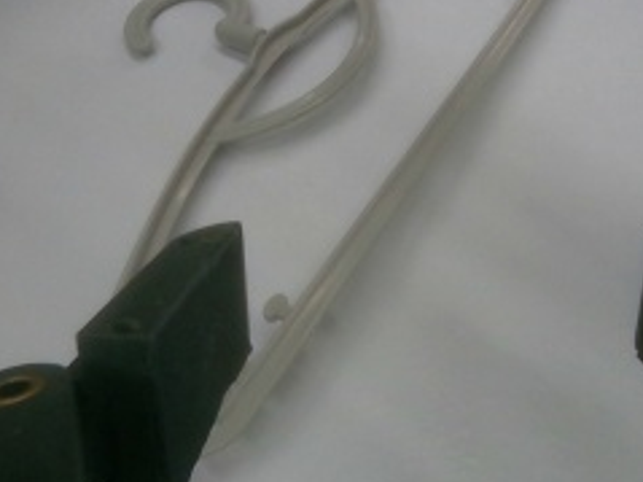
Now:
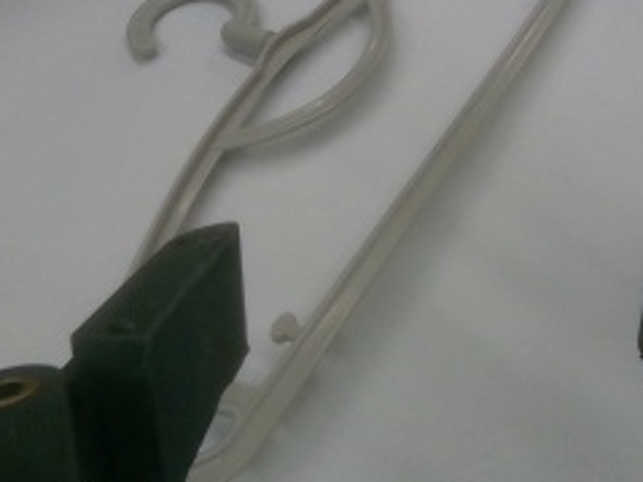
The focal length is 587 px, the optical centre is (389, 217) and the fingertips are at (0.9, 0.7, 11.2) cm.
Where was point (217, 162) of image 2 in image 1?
[212, 154]
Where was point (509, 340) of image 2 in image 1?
[492, 321]
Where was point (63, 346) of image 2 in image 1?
[68, 343]
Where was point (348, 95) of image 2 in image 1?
[337, 89]
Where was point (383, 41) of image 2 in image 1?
[370, 37]
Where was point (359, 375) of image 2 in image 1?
[345, 351]
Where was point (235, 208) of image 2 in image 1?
[230, 198]
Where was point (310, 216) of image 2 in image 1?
[301, 204]
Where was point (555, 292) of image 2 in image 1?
[540, 277]
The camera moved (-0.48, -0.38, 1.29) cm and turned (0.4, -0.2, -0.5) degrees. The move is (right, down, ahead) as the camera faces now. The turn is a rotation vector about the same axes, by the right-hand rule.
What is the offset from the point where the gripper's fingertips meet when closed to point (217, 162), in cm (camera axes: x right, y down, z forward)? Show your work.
In image 1: (212, 154)
Lens distortion: small
With the camera's turn undone = (212, 154) rotated by (-0.4, 0.2, 0.5) degrees = (215, 157)
Disparity in y = 157 - 162 = -5 px, too small to triangulate
Estimated depth ≈ 24.2 cm
Right of the camera = (x - centre x) × depth / focal length = (217 - 389) × 24.2 / 587 = -7.1 cm
Down from the camera = (y - centre y) × depth / focal length = (162 - 217) × 24.2 / 587 = -2.3 cm
Offset = (right, down, depth) - fingertips = (-7.1, -2.3, 24.2) - (0.9, 0.7, 11.2) = (-8.0, -3.0, 13.0) cm
Between the fingers? no
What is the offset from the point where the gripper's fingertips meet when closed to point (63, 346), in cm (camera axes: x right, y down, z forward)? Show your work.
In image 1: (68, 343)
Lens distortion: small
With the camera's turn undone = (68, 343) rotated by (-0.4, 0.2, 0.5) degrees = (69, 344)
Disparity in x = 69 - 63 = 6 px, too small to triangulate
Estimated depth ≈ 20.3 cm
Right of the camera = (x - centre x) × depth / focal length = (63 - 389) × 20.3 / 587 = -11.3 cm
Down from the camera = (y - centre y) × depth / focal length = (346 - 217) × 20.3 / 587 = 4.5 cm
Offset = (right, down, depth) - fingertips = (-11.3, 4.5, 20.3) - (0.9, 0.7, 11.2) = (-12.2, 3.8, 9.1) cm
Between the fingers? no
